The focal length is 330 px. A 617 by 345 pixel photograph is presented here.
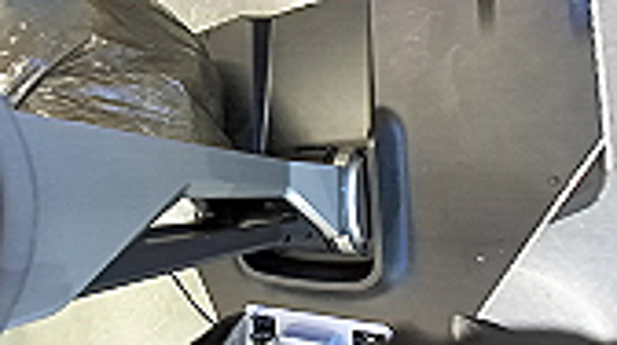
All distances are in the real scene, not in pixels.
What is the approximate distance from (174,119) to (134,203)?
0.210m

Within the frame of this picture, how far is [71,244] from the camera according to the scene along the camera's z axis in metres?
0.139

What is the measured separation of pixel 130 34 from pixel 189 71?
0.066m

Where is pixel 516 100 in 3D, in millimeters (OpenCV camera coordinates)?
(220, -76, 350)

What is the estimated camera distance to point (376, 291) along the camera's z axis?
1.299ft

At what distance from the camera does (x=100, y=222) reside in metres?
0.153

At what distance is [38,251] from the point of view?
12.2 centimetres

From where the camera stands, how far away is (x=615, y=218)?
0.536 m

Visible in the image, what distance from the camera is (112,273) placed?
16.4 cm

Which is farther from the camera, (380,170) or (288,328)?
(288,328)

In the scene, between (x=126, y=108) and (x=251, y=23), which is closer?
(x=126, y=108)

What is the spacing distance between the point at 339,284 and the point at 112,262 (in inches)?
11.05

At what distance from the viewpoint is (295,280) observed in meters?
0.426

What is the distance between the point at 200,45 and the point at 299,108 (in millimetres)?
164

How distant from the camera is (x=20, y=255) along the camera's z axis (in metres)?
0.116

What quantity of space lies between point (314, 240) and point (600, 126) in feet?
0.977

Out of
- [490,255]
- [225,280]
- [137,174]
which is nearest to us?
[137,174]

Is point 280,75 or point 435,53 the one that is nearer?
point 435,53

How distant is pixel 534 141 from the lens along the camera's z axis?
34.0 cm

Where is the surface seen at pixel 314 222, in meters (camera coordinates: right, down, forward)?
(0.006, 0.049, 0.330)

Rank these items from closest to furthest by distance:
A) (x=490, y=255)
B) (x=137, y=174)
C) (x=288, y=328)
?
(x=137, y=174) → (x=490, y=255) → (x=288, y=328)

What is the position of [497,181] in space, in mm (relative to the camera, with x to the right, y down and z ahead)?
(200, 10, 351)

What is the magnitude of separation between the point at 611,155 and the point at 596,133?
0.081 feet
